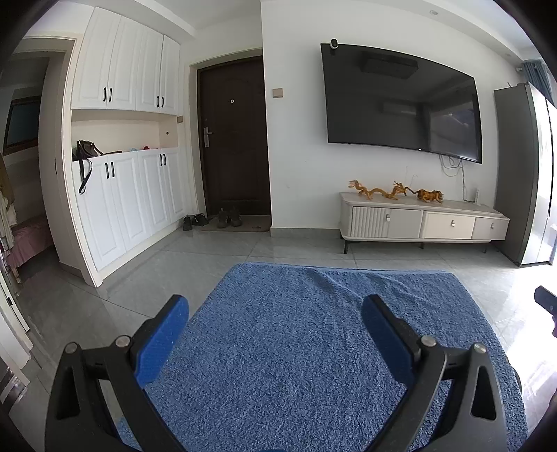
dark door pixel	(233, 139)
